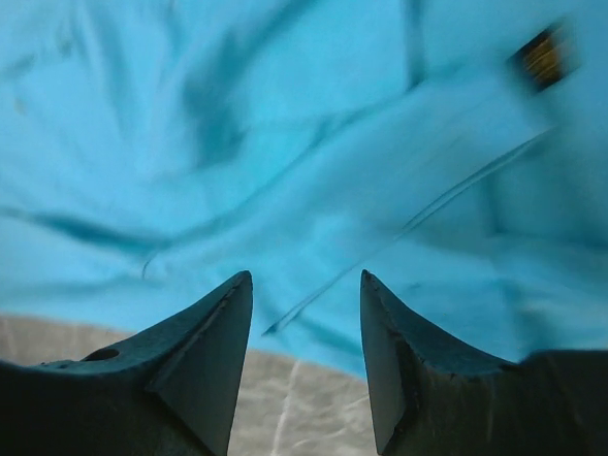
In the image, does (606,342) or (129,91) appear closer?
(606,342)

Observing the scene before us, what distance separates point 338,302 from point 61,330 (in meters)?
0.245

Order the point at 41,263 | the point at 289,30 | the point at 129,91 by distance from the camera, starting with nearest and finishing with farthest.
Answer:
1. the point at 289,30
2. the point at 129,91
3. the point at 41,263

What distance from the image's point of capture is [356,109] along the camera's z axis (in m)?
0.168

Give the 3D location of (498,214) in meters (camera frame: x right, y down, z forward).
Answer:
(0.079, -0.006, 0.161)

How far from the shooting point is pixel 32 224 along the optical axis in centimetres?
28.2

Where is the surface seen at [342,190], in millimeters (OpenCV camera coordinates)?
(17, -17, 184)

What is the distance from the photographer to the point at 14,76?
0.774ft

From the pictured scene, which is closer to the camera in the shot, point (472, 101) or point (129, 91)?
point (472, 101)

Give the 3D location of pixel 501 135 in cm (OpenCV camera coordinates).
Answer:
(7.5, -3.5, 15.0)

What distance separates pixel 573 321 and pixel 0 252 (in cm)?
37.4

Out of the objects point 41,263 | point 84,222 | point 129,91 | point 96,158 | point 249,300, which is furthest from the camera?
point 41,263

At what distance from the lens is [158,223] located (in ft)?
0.772

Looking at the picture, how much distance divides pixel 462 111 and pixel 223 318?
116 mm

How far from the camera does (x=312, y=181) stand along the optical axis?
0.616ft

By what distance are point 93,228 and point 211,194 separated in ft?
0.321

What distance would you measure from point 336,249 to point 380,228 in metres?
0.025

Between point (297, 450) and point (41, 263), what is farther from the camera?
point (41, 263)

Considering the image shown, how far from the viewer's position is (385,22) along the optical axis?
0.497 ft

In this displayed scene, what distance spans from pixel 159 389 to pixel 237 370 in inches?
2.43

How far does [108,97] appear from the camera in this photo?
213mm

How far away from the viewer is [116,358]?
0.072 metres

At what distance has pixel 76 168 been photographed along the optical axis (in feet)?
0.801
